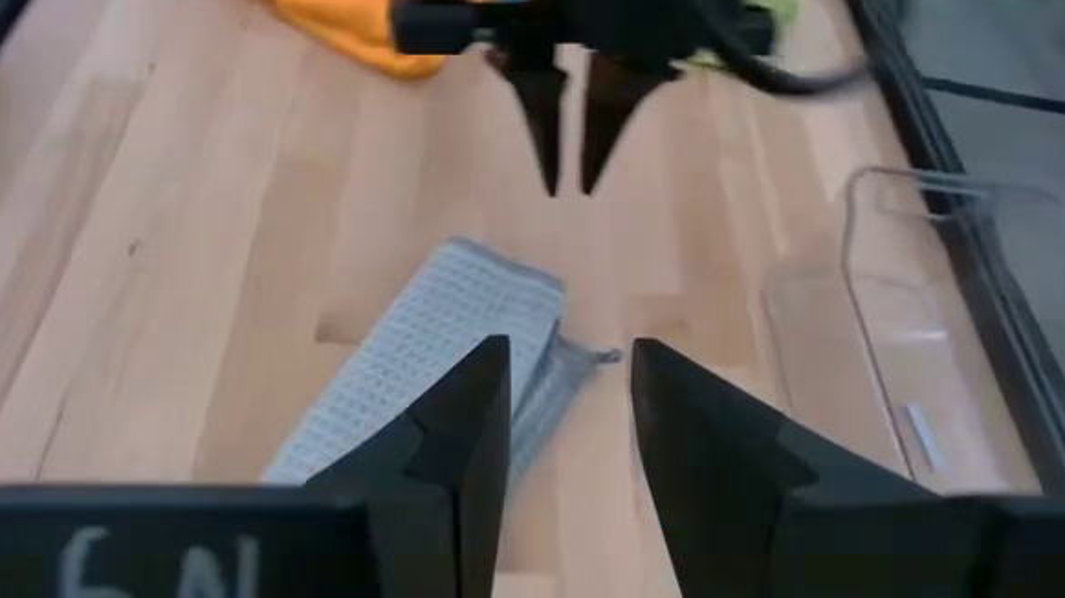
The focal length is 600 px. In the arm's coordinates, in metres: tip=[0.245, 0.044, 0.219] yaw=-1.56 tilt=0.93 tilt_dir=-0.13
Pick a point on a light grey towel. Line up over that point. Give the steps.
Light grey towel: at (472, 296)
Spot straight below the gripper: (449, 542)
Offset right in the picture ≈ 0.003 m
Offset up in the picture ≈ 0.128 m
Picture right, in the arm's axes = (cos(yaw), sin(yaw)) = (cos(-1.56), sin(-1.56)) = (0.011, -1.000)
Picture up, in the arm's axes = (-sin(yaw), cos(yaw)) = (1.000, 0.011)
Move = offset right × picture right + offset up × picture up = 0.003 × (0.011, -1.000) + 0.128 × (1.000, 0.011) = (0.128, -0.002) m
New position = tip + move = (0.245, 0.044) + (0.128, -0.002) = (0.373, 0.042) m
Length of the move = √(0.128² + (-0.002)²) = 0.128 m
Already lined up (within 0.02 m)? 0.128 ≥ 0.02, so no
